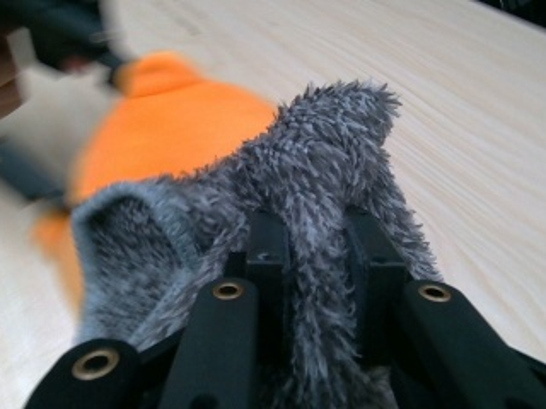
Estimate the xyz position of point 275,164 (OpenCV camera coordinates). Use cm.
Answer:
(0.1, -1.0, 9.0)

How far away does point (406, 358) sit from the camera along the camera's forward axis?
0.211 ft

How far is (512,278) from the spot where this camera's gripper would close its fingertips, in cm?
17.8

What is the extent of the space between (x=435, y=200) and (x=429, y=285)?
20.7 cm

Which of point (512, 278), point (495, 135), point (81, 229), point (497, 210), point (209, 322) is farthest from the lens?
point (495, 135)

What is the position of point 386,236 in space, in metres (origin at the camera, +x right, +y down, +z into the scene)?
(0.024, 0.007, 0.080)

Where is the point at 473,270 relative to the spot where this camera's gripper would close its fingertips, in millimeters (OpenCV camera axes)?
(112, 33, 111)

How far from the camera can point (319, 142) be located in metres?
0.091

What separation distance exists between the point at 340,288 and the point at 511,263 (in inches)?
7.90

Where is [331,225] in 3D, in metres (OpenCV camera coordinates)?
(0.013, 0.005, 0.085)

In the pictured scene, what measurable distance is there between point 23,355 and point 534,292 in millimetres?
280

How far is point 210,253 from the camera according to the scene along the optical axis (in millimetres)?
93

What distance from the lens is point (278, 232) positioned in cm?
8.1

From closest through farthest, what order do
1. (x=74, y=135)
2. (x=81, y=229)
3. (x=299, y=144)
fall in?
(x=299, y=144)
(x=81, y=229)
(x=74, y=135)

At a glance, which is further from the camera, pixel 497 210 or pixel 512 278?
pixel 497 210

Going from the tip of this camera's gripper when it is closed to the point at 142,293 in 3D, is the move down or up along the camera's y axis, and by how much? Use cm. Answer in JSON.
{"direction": "down", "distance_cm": 1.9}

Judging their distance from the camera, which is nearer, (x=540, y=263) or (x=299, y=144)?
(x=299, y=144)

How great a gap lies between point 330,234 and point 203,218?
3.3cm

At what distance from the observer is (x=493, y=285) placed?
217mm

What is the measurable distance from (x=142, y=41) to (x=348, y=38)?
8.38 inches

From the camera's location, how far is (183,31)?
0.384 meters

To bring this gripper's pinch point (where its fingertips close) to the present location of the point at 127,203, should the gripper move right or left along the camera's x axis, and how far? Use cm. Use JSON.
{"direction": "left", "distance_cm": 5.0}

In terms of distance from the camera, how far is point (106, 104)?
0.999 ft

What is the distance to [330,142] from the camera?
9.2cm

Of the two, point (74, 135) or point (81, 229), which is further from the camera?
point (74, 135)

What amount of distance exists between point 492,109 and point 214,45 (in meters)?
0.268

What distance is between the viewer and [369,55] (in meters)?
0.374
